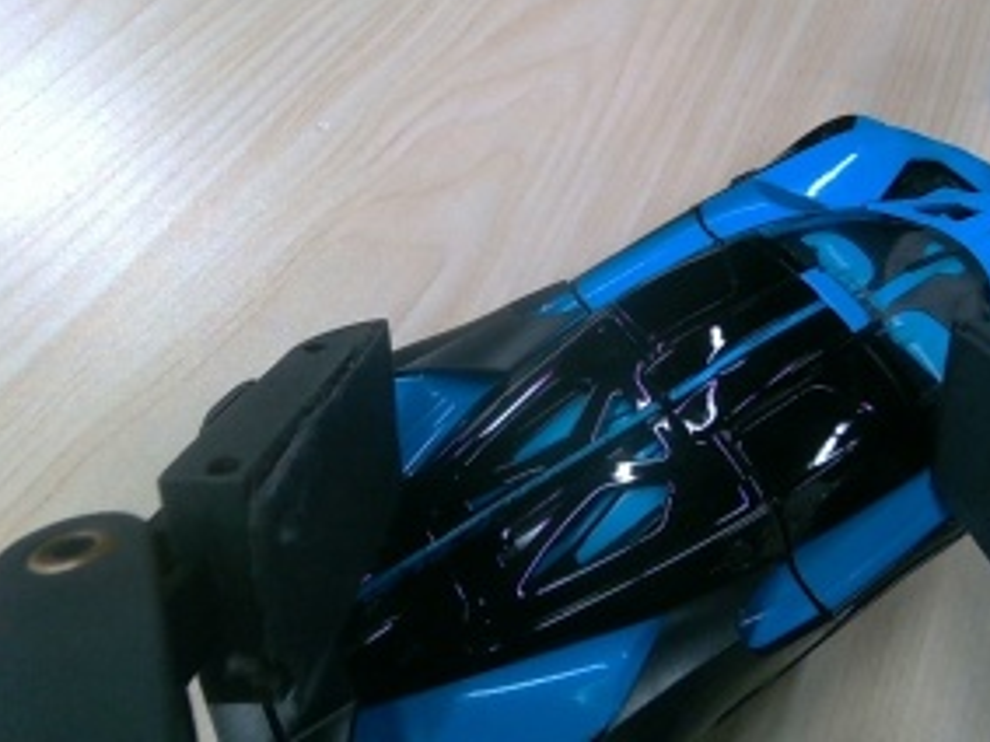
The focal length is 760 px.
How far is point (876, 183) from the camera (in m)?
0.13
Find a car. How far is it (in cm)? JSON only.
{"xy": [669, 505], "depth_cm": 9.4}
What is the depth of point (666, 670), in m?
0.08
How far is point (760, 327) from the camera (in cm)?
10.6
